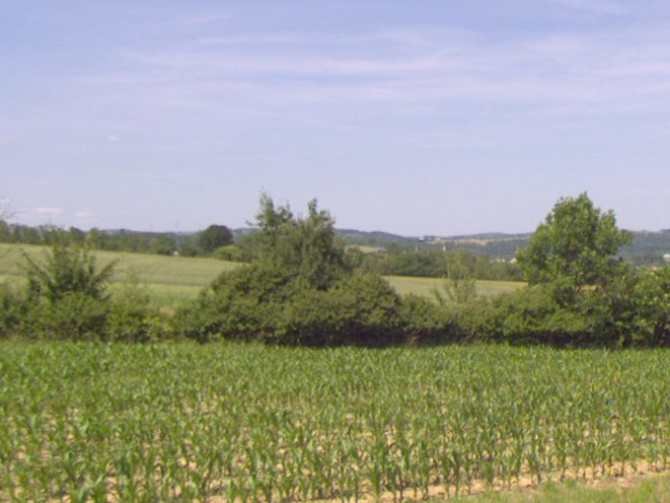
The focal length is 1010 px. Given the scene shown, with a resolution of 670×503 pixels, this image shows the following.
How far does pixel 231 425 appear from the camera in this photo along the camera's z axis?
48.4 ft

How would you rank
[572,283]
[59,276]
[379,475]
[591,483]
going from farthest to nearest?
[572,283] → [59,276] → [591,483] → [379,475]

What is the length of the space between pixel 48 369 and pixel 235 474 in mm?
11635

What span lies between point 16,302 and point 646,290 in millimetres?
23573

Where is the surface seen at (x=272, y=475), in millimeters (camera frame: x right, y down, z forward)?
(-785, 2750, 12776)

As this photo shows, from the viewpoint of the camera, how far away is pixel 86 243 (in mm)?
34306

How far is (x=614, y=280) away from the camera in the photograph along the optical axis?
38.6 m

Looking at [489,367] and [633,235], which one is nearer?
[489,367]

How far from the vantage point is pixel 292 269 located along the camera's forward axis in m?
36.3

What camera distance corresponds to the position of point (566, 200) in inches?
1572

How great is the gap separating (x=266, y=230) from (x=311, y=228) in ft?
9.15

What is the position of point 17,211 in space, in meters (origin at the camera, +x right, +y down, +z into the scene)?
(-12.67, -1.47, 42.17)

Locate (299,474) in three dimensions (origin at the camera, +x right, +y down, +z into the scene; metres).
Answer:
(-0.42, 2.64, 12.32)

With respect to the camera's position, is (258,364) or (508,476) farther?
(258,364)

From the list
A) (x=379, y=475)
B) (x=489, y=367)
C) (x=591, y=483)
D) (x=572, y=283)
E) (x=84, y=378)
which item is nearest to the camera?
(x=379, y=475)

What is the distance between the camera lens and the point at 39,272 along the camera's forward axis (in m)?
33.3

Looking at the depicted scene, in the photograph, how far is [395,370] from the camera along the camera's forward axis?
24.0m

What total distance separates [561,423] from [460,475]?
13.0ft

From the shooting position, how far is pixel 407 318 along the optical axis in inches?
1423

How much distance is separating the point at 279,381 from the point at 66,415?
5.86m

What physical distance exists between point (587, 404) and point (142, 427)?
26.2 feet

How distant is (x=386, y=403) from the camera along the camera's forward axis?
17.1 meters
